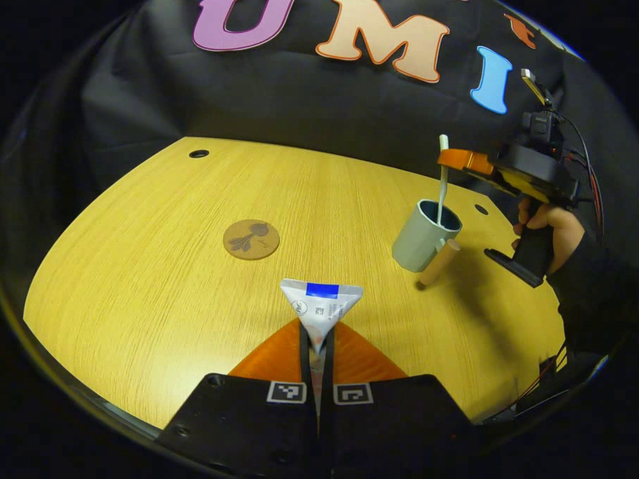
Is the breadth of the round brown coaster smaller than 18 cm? yes
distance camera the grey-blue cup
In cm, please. 28.0
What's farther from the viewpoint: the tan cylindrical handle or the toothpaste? tan cylindrical handle
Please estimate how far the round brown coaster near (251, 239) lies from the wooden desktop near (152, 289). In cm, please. 16.4
